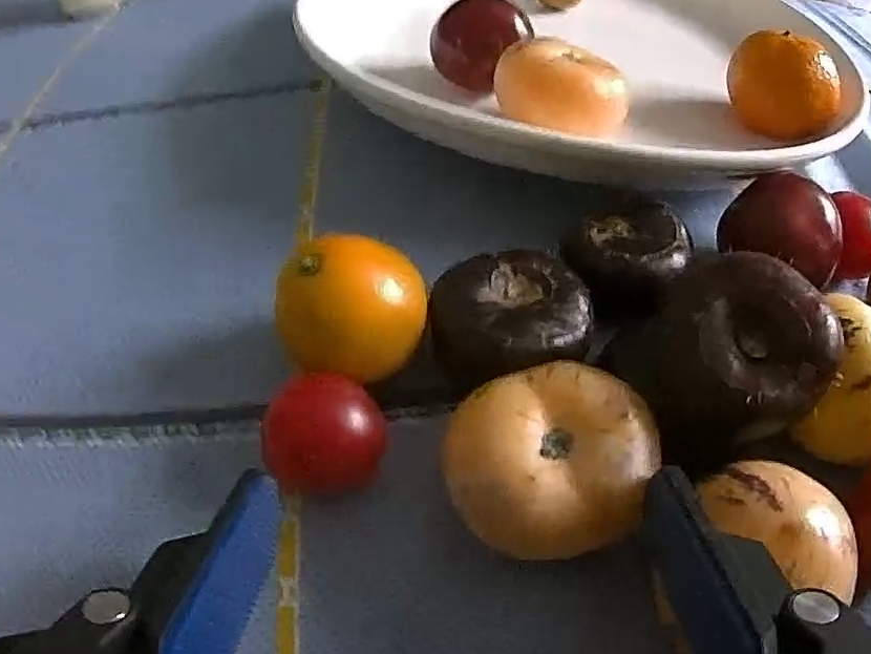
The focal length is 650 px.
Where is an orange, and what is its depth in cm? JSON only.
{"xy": [346, 295], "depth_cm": 14.3}
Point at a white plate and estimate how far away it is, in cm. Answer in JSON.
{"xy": [661, 16], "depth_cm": 33.4}
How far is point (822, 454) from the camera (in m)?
0.139
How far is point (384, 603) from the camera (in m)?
0.130
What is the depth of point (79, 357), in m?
0.169
